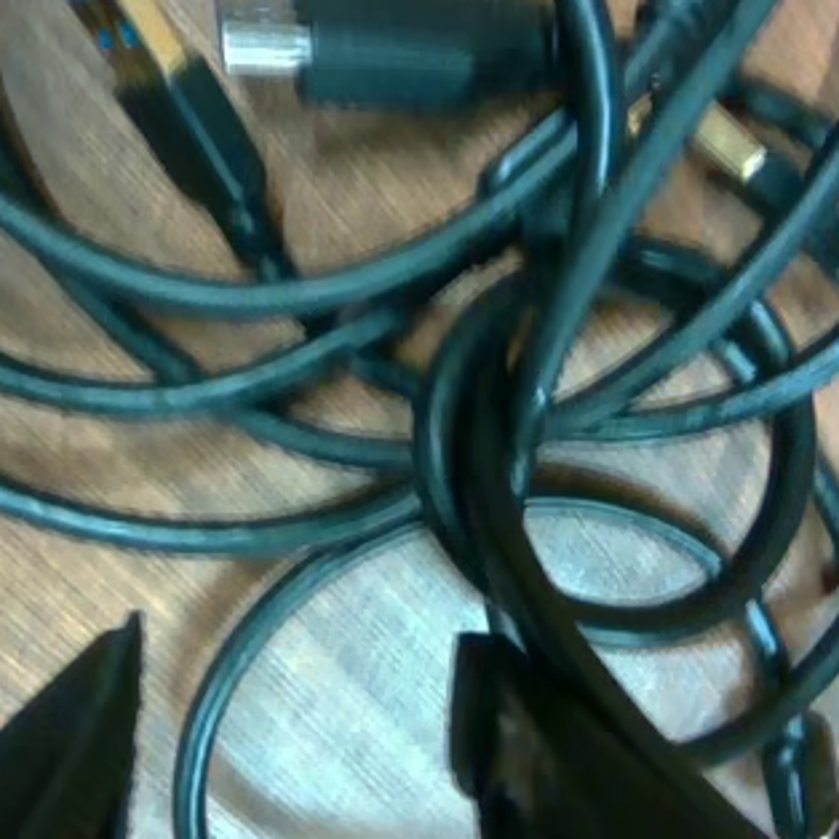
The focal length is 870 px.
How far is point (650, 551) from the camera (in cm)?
15.0
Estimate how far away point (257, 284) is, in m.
0.115
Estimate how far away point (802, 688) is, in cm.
15.4
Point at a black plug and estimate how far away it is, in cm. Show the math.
Location: (391, 36)
Edge pixels: (220, 19), (553, 47)
Size in pixels = √((553 − 220)² + (47 − 19)²) = 334 px
Real size ≈ 4.3 cm
Depth = focal length × real size ÷ size in pixels = 870 × 4.3 ÷ 334 = 11.2 cm
